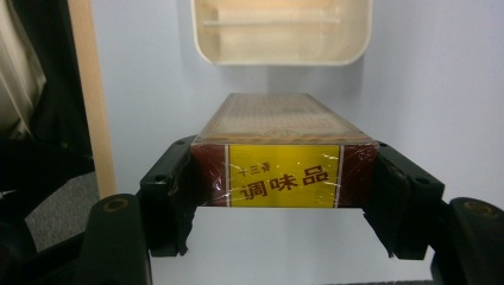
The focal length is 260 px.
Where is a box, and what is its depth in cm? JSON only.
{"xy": [281, 153], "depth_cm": 8.1}
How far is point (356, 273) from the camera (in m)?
0.355
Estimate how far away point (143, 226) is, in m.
0.062
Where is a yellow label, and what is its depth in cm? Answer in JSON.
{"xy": [282, 175], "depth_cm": 8.3}
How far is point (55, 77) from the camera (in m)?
0.324
